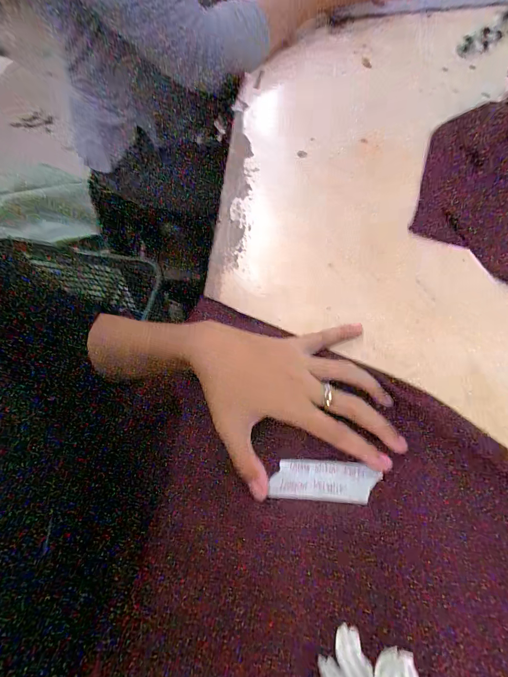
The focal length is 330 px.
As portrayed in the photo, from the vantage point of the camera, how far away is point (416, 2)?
52.8cm

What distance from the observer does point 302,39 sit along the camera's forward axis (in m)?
0.496

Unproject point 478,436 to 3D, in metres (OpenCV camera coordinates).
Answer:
(0.145, 0.063, 0.214)

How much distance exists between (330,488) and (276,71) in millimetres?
580

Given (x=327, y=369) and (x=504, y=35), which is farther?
(x=504, y=35)

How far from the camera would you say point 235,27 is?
46.8 centimetres

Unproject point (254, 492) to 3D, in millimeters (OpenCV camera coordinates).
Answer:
(0, 107, 231)

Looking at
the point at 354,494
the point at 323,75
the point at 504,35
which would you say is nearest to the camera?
the point at 354,494

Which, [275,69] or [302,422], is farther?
[275,69]

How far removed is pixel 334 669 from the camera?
188mm

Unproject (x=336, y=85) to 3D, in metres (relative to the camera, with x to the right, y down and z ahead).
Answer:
(0.147, -0.453, 0.596)

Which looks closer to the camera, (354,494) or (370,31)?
(354,494)

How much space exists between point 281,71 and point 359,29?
0.391 ft

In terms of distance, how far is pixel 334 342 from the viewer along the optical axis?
280 millimetres

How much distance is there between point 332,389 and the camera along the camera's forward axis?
0.243m

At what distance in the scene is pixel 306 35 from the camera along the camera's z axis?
1.569 ft

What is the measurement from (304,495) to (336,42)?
62.6 centimetres

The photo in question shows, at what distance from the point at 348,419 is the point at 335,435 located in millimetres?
15

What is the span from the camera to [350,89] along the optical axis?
2.085ft

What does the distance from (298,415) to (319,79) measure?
0.620 meters

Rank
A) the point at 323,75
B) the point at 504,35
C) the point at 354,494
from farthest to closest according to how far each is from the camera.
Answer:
1. the point at 323,75
2. the point at 504,35
3. the point at 354,494

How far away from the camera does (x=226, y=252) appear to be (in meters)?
0.338

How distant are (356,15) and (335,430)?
583mm
